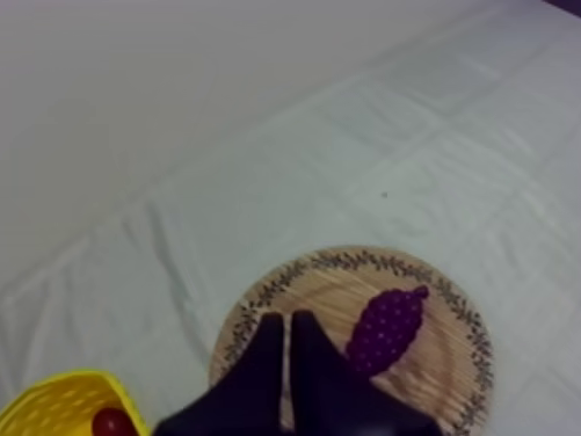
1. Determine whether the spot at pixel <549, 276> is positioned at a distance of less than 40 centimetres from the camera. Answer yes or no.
no
